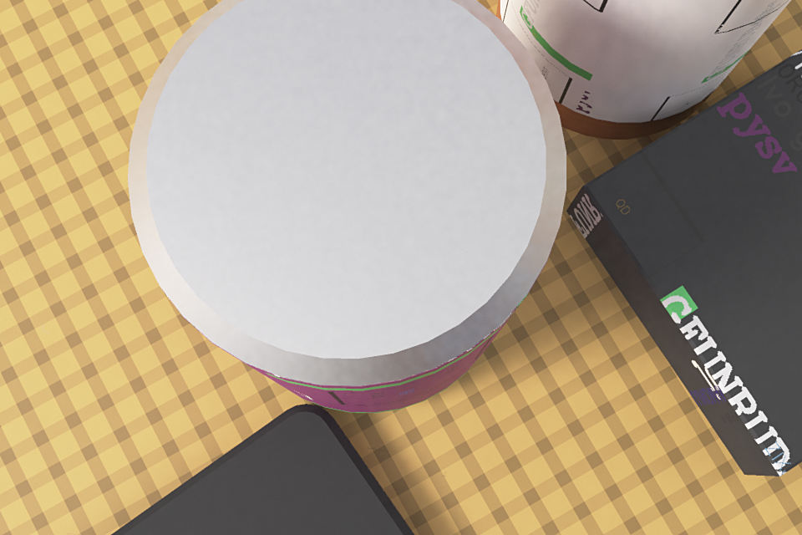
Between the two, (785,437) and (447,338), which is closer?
(447,338)

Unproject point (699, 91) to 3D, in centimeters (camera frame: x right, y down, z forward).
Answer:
(7.4, -4.3, 26.1)

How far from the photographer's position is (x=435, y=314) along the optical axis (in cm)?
17.0

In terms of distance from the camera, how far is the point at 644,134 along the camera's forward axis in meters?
0.287

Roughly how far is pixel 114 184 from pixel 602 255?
0.434ft

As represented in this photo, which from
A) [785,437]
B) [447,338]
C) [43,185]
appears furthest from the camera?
[43,185]

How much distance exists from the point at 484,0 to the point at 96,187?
11.9 centimetres

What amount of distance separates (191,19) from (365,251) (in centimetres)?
15.0

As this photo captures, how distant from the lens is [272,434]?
263 mm

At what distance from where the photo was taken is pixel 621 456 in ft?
0.900

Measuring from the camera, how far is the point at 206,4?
0.973ft

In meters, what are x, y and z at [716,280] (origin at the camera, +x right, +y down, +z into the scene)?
(0.076, 0.003, 0.254)

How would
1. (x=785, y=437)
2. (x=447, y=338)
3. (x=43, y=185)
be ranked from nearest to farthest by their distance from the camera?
(x=447, y=338), (x=785, y=437), (x=43, y=185)

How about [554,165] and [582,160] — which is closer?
[554,165]

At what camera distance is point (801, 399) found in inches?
9.81

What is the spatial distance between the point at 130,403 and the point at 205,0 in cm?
11.3

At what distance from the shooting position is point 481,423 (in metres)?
0.276

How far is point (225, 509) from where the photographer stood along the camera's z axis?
260mm

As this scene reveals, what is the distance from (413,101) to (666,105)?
0.357 feet

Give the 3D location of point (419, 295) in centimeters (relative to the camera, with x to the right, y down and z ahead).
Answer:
(0.3, 0.4, 17.0)

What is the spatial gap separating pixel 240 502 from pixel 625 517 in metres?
0.098

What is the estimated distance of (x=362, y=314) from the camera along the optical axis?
0.170 meters
